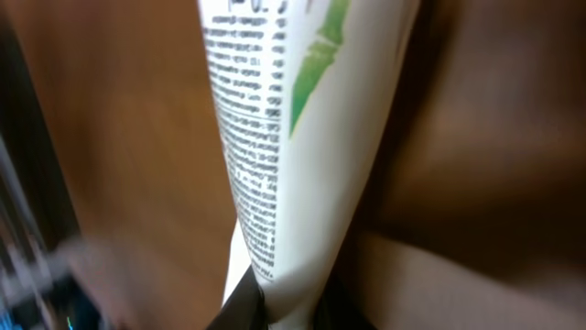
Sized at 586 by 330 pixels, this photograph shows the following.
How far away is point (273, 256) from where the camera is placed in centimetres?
6.8

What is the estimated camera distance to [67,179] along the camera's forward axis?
383 millimetres

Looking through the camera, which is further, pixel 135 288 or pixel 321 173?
pixel 135 288

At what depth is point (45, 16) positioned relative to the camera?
26.5 cm

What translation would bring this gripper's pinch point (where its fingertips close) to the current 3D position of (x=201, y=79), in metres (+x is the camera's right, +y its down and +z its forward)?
(-0.042, -0.075, 0.047)

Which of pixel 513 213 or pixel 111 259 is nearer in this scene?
pixel 513 213

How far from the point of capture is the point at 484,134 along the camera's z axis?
7.4 cm

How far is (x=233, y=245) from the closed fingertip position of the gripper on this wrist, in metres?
0.06

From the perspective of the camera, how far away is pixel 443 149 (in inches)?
3.19

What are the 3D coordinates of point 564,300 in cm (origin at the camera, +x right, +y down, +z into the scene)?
(6.7, 3.3, 7.2)

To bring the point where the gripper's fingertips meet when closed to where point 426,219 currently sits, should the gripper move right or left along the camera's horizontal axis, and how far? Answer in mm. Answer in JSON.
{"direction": "right", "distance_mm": 41}

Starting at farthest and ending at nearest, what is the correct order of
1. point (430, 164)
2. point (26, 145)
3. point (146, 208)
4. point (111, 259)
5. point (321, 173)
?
point (26, 145) → point (111, 259) → point (146, 208) → point (430, 164) → point (321, 173)

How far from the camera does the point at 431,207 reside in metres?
0.09

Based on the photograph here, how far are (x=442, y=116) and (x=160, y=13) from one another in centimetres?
14.2

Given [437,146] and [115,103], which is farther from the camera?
[115,103]

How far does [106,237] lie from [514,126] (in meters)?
0.39

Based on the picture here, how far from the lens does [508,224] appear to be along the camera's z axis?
75mm

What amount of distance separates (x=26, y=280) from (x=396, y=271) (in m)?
0.52

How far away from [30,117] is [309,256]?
47.5 cm

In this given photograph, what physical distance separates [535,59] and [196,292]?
0.23 metres

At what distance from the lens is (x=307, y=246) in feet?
0.22

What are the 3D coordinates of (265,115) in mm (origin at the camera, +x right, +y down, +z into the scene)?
(-5, -10, 62)

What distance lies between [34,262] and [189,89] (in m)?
0.44

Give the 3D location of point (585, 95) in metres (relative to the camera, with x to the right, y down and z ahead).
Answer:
(0.061, -0.014, 0.061)

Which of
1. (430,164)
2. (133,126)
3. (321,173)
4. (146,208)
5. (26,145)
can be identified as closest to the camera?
(321,173)

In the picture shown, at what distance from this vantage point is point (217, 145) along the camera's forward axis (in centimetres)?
14.7

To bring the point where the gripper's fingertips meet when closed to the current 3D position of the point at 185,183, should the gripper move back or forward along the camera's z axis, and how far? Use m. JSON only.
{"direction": "forward", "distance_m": 0.084}
